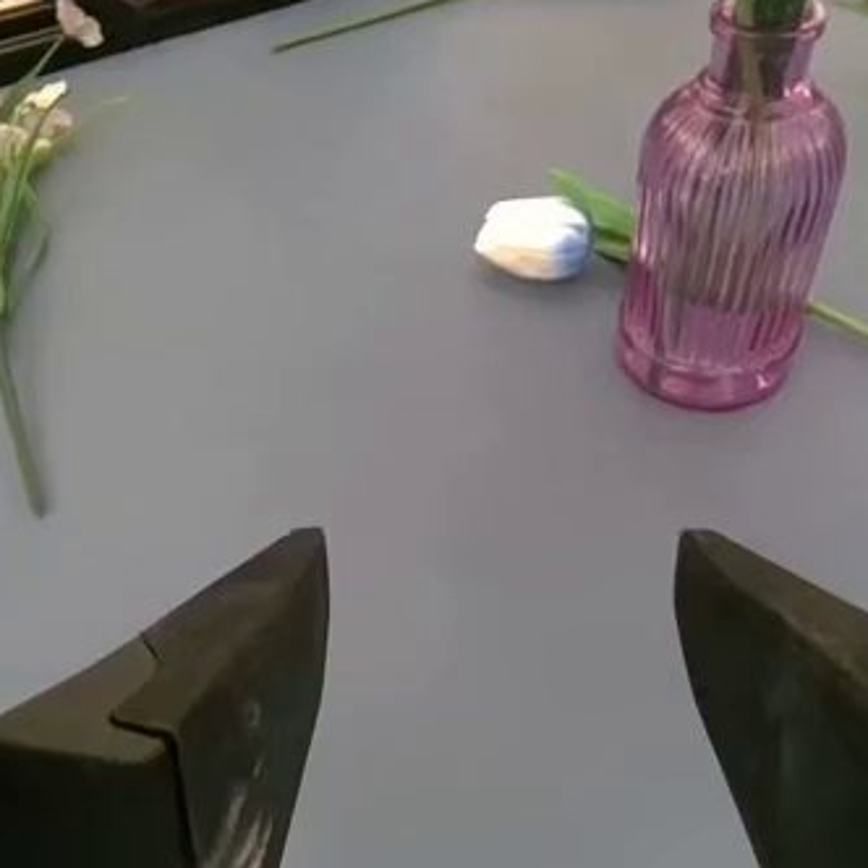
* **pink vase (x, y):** (730, 226)
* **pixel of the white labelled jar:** not visible
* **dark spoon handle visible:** no
